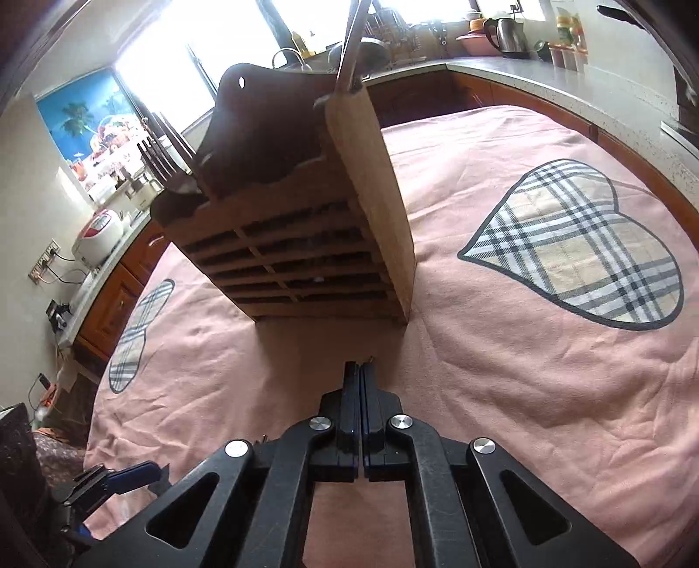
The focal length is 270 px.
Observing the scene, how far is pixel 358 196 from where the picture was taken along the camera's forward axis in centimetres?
10.4

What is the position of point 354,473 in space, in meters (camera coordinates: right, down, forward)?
(0.000, 0.051, 0.067)

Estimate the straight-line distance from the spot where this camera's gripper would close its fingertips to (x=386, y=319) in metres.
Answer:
0.06

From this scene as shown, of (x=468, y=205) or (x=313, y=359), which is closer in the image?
(x=313, y=359)

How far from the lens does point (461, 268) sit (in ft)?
0.60

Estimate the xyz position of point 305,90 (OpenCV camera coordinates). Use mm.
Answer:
(-28, -118, 116)

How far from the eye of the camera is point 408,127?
397mm

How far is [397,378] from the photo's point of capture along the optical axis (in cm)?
15.1

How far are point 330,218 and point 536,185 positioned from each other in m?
0.22

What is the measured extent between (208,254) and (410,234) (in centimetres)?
14.3

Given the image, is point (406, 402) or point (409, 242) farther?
point (409, 242)

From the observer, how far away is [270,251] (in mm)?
146

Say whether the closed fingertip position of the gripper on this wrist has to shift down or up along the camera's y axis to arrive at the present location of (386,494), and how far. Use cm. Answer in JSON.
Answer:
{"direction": "down", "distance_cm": 6.2}

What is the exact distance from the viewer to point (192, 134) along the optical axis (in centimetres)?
151.4

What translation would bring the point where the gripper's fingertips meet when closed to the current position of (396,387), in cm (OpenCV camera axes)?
(2.3, 1.4, 1.9)

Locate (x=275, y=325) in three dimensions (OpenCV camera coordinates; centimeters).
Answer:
(-6.6, 2.1, 21.5)

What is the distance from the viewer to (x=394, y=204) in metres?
0.15

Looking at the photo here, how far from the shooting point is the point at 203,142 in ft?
0.51

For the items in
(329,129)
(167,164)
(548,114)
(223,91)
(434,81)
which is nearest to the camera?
(329,129)

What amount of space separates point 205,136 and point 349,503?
0.837 feet

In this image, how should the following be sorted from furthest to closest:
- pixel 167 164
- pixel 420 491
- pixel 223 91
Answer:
pixel 167 164
pixel 223 91
pixel 420 491

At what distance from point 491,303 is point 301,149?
0.492 feet

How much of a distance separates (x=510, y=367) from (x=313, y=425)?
110 mm

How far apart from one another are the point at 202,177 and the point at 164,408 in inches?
8.68

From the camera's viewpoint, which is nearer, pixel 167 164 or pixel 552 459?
pixel 552 459

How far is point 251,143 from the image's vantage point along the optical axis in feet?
0.41

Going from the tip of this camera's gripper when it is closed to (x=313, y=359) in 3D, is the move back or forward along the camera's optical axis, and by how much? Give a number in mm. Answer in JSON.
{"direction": "forward", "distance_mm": 51}
